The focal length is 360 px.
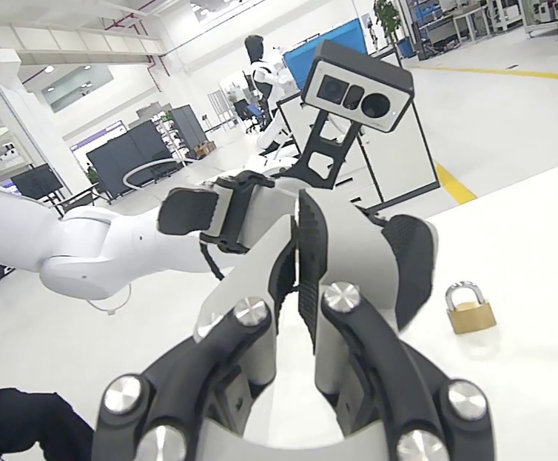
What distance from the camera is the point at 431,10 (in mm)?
5578

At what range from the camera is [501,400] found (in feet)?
1.015

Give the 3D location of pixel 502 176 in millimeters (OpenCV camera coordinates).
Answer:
(1319, -320, 2016)

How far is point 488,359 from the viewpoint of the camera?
34.9 cm

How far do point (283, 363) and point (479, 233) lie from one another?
0.347 m

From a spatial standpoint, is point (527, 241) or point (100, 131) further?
point (100, 131)

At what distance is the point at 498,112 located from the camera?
2.882 meters

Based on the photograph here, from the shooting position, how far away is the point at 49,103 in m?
6.225

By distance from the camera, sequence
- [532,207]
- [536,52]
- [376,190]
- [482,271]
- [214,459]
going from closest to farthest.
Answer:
[214,459] < [482,271] < [532,207] < [376,190] < [536,52]

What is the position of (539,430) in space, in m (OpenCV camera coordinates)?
(0.209, 0.161, 0.273)

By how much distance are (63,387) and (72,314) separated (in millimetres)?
1225

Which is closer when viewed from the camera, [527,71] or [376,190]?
[376,190]

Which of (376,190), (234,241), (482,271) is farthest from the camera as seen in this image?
(376,190)

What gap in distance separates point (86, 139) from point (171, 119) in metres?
2.438

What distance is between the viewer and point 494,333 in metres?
0.369

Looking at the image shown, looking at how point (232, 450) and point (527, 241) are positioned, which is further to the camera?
point (527, 241)

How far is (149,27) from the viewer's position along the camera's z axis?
253.71 inches

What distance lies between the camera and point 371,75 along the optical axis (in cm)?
21.8

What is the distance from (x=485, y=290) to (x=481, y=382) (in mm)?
132

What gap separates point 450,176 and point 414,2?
15.844ft

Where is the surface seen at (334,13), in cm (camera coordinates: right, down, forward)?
(105.4, -401.3, 625.0)

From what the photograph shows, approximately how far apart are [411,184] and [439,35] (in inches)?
198.51

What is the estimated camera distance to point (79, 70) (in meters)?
6.137
